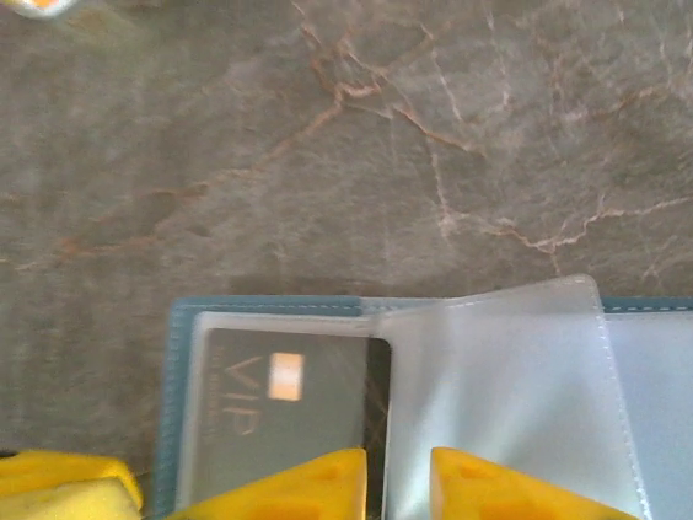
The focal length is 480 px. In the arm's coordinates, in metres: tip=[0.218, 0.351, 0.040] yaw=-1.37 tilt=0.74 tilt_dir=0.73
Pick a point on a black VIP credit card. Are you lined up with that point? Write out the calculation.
Black VIP credit card: pixel (279, 400)
Going straight down, the gripper lands at: (421, 462)
Error right in the image ≈ -0.038 m
Error up in the image ≈ 0.012 m
Image right, in the arm's axes = (cos(yaw), sin(yaw)) = (cos(-1.37), sin(-1.37)) = (0.199, -0.980)
Image up, in the arm's axes = (-sin(yaw), cos(yaw)) = (0.980, 0.199)
Move = error right × image right + error up × image up = -0.038 × (0.199, -0.980) + 0.012 × (0.980, 0.199) = (0.004, 0.040) m
Target = tip + move = (0.218, 0.351) + (0.004, 0.040) = (0.222, 0.391) m
Length of the move = √(0.004² + 0.040²) = 0.040 m
Lined up (within 0.02 m)? 0.040 ≥ 0.02, so no
